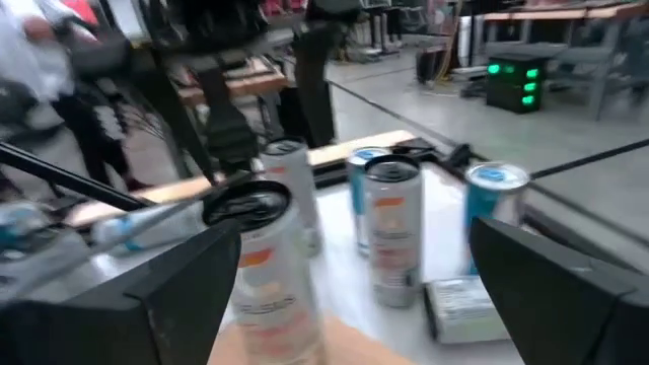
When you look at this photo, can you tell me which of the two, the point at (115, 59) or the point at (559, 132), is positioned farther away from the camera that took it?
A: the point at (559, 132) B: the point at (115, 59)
A: the point at (559, 132)

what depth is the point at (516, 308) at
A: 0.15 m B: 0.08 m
B: 0.08 m

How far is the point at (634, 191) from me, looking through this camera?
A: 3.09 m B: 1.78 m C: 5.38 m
B: 1.78 m

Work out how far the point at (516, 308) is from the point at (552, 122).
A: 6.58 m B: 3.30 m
B: 3.30 m

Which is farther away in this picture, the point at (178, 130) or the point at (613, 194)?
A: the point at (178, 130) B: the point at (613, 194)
B: the point at (613, 194)

